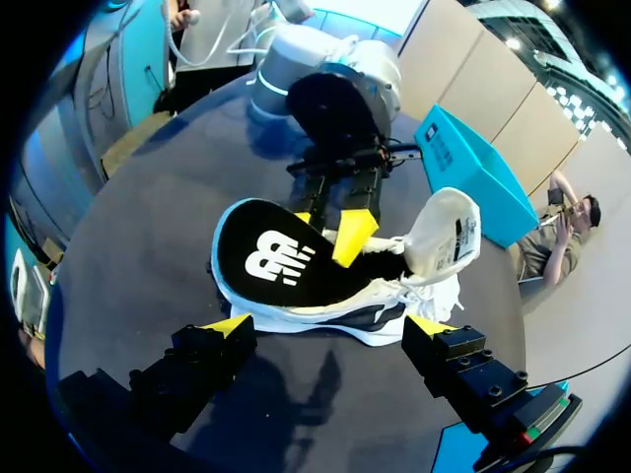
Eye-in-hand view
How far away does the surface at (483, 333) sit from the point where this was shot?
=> 27.5 cm.
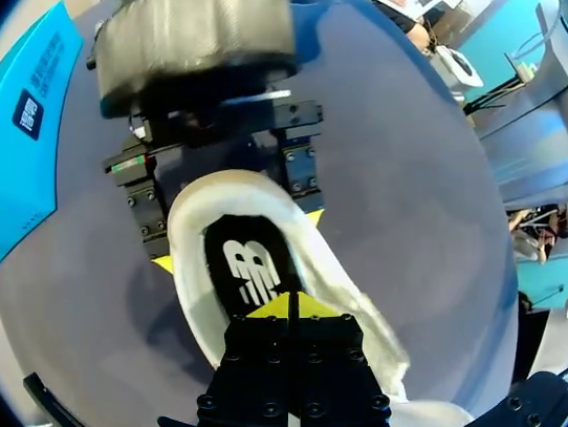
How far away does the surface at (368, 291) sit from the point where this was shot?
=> 19.6 cm.
